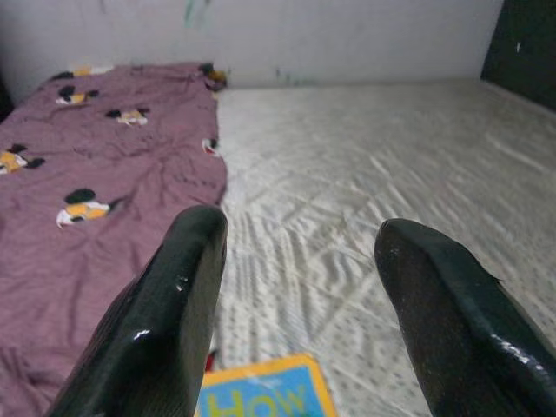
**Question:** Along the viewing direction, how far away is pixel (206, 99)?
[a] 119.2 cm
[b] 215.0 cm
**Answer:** a

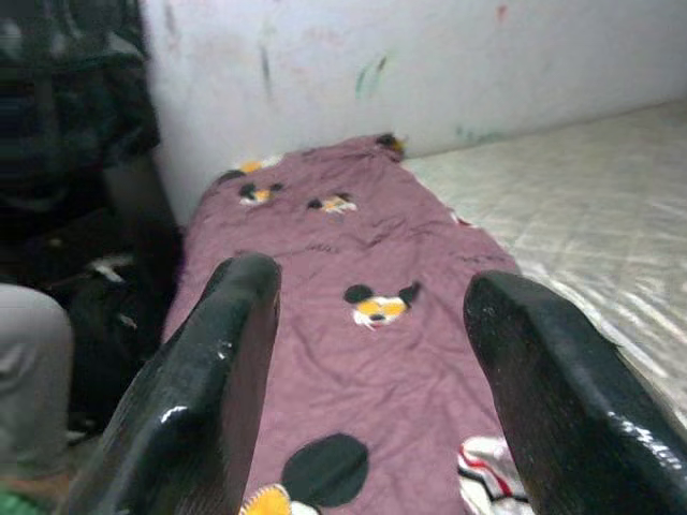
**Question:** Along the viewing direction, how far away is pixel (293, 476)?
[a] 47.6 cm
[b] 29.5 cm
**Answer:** a

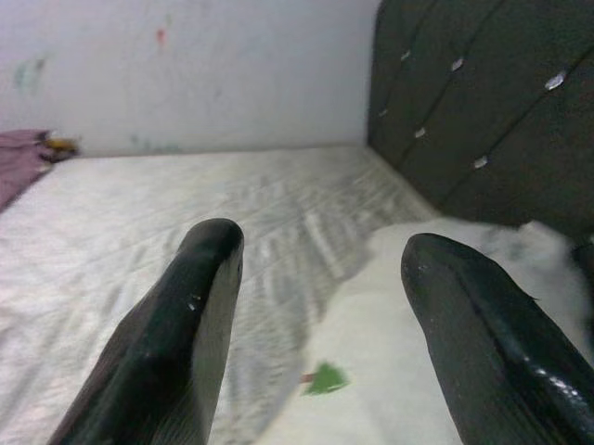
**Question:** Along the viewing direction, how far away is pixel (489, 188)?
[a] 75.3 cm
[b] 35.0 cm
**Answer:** a

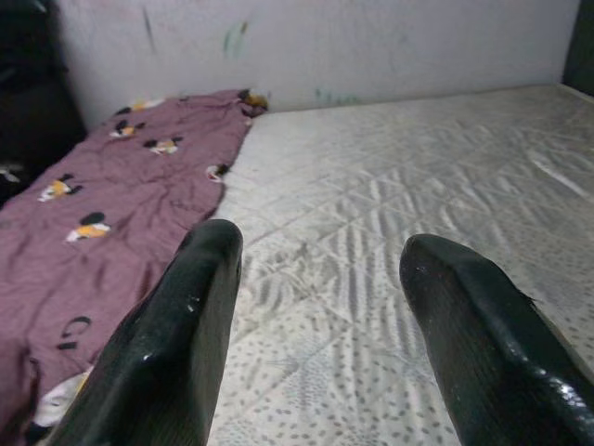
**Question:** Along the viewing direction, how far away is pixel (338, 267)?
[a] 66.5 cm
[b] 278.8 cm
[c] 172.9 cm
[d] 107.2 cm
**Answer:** a

